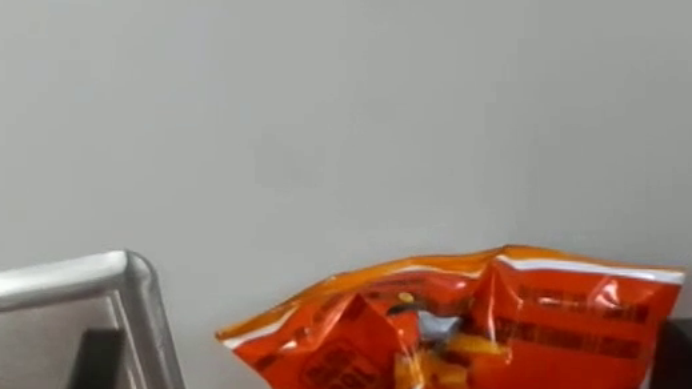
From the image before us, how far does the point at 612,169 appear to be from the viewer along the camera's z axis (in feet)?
0.864

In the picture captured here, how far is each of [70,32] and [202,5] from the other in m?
0.036

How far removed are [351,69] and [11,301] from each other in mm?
116

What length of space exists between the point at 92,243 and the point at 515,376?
0.393ft

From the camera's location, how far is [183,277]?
0.272 meters

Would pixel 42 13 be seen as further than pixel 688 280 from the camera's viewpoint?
No

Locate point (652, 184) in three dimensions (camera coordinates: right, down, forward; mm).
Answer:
(77, -2, 265)

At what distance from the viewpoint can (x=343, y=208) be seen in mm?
266

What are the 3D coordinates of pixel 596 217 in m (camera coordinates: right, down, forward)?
(0.064, 0.007, 0.267)

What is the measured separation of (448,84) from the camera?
0.842 ft

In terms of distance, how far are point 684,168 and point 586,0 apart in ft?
0.166

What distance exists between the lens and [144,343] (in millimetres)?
274

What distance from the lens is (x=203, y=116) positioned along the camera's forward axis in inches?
10.18

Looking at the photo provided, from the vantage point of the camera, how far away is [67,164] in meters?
0.262

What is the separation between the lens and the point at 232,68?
255mm

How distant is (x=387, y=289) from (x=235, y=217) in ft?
0.157

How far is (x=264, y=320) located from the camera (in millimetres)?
255

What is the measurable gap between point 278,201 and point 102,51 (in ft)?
0.203

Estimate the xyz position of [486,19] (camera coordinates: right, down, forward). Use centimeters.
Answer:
(3.4, -4.3, 25.2)
